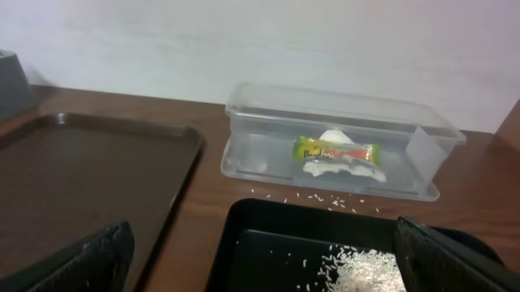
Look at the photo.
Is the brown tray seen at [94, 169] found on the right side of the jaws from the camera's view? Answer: no
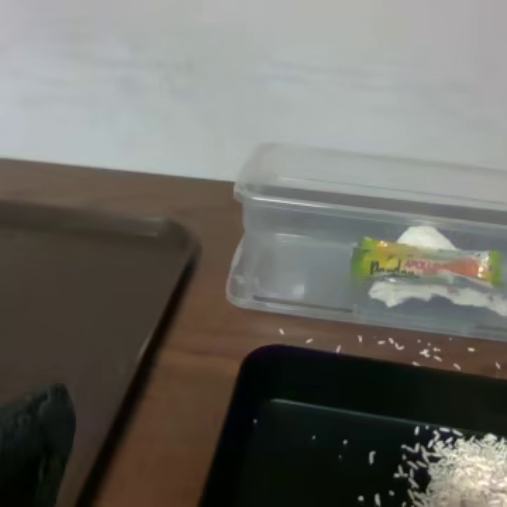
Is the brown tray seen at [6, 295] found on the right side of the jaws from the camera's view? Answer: no
